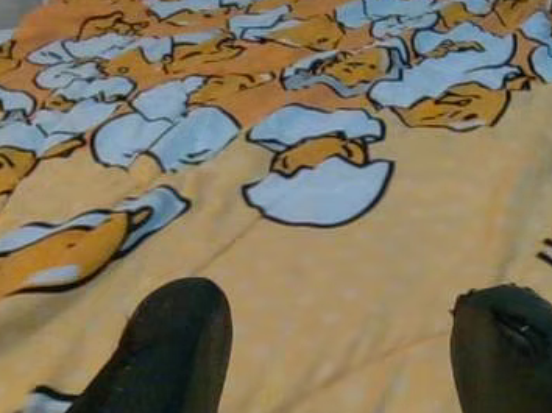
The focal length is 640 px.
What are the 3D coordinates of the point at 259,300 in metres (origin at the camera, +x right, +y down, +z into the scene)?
(-0.011, 0.063, 0.415)

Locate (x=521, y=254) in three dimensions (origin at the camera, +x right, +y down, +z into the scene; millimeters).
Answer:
(165, 34, 425)

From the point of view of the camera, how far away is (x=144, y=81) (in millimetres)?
870

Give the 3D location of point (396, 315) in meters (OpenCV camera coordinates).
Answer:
(0.075, 0.069, 0.391)

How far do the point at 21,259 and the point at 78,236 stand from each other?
0.047 meters

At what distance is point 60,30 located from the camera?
1.121 meters

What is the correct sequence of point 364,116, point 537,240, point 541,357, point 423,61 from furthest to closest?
point 423,61, point 364,116, point 537,240, point 541,357

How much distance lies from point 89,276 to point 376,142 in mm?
293

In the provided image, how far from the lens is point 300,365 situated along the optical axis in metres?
0.363

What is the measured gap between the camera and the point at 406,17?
98.0cm

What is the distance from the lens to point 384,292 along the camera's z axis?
1.347 feet

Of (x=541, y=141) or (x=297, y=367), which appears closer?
(x=297, y=367)

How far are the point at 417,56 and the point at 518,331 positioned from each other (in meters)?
0.780

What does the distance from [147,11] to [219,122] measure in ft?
1.912

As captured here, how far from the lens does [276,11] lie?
1109mm

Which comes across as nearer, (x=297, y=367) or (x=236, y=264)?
(x=297, y=367)

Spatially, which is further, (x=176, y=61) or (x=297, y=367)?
(x=176, y=61)

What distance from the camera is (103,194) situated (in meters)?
0.571

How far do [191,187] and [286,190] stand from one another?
83 millimetres

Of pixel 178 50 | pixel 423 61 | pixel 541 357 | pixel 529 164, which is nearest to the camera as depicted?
pixel 541 357

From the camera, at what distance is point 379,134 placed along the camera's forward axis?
618mm

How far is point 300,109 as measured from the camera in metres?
0.699

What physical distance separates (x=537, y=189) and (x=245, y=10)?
0.764 m
